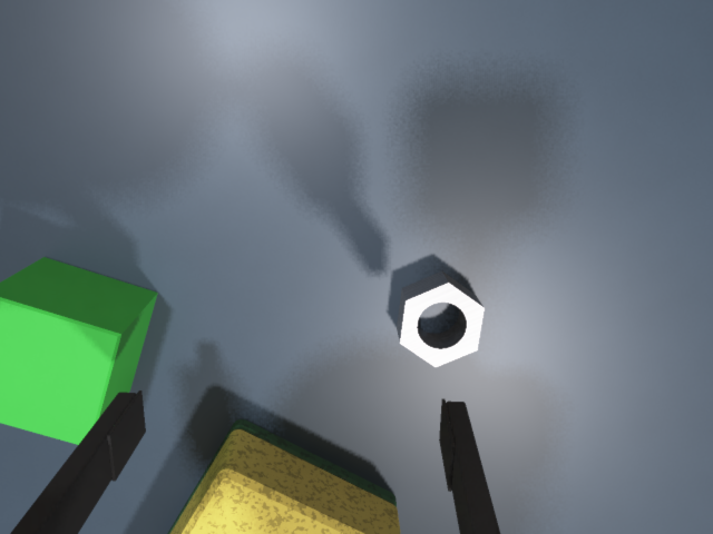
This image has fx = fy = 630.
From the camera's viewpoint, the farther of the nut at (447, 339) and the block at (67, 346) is the nut.
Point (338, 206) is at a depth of 0.208 m.
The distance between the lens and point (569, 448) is 0.235 m.
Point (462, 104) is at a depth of 0.200 m.
